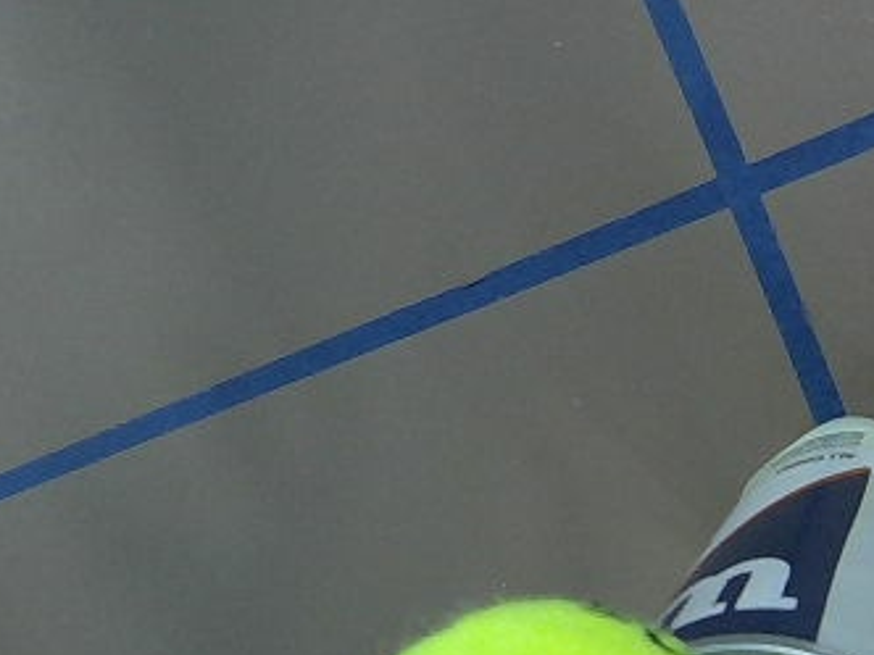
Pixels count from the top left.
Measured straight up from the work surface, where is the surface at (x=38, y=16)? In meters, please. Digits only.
0.000
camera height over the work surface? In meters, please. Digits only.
0.387
